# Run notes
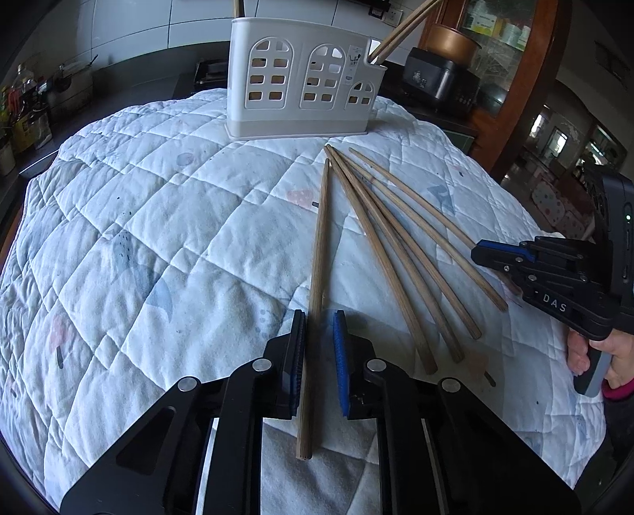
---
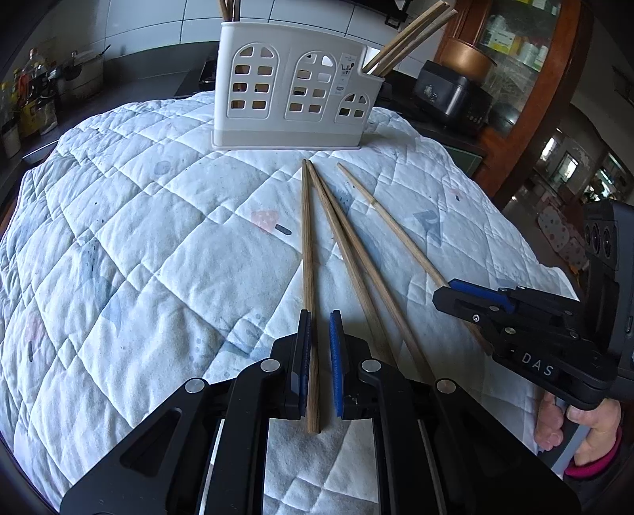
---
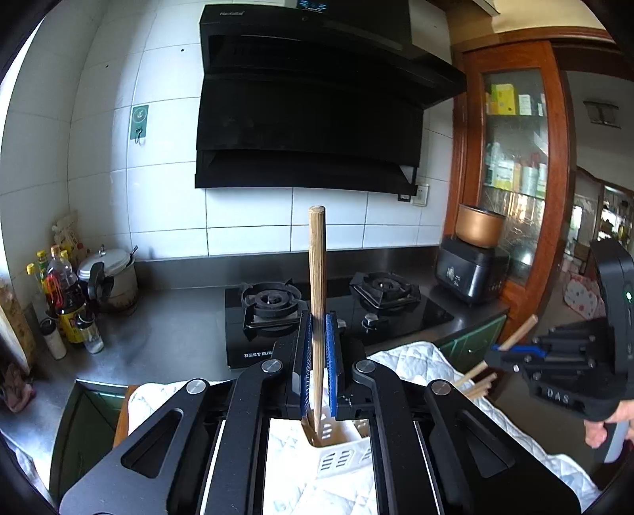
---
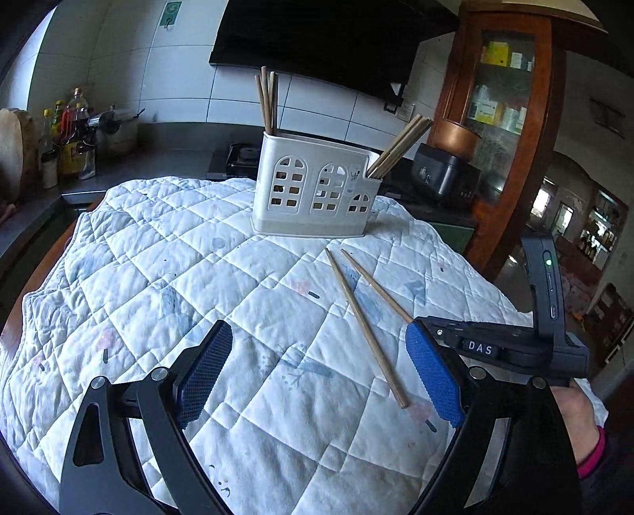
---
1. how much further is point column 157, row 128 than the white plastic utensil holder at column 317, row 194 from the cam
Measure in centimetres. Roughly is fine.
40
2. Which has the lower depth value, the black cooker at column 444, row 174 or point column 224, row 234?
point column 224, row 234
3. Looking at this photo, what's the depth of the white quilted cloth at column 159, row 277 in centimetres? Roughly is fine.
23
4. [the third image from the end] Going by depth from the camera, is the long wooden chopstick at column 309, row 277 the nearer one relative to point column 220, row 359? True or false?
False.
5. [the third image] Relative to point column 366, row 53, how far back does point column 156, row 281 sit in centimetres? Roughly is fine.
26
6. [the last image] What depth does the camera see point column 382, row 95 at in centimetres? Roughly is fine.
96
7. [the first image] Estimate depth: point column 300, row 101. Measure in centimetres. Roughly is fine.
24
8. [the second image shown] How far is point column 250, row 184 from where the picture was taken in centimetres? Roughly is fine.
21
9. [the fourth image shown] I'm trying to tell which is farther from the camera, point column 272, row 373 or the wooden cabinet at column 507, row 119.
wooden cabinet at column 507, row 119
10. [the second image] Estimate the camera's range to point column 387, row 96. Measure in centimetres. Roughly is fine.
72
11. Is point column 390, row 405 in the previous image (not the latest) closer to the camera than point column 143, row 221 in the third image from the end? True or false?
True.
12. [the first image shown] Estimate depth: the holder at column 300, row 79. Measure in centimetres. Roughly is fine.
21
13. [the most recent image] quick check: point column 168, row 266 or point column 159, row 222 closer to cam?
point column 168, row 266
